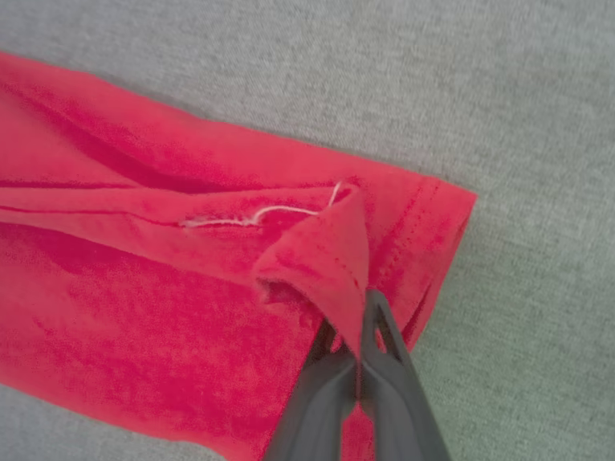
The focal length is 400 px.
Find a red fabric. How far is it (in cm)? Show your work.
Pixel: (33, 184)
Opposite edges: (66, 407), (157, 103)
Size in pixels = sqrt((157 - 66)^2 + (407 - 103)^2) = 317 px
Real size ≈ 12.1 cm
Depth = focal length * real size / size in pixels = 400 * 12.1 / 317 = 15.3 cm
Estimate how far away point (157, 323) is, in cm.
14.4
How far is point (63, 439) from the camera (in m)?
0.157
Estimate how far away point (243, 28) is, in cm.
15.0
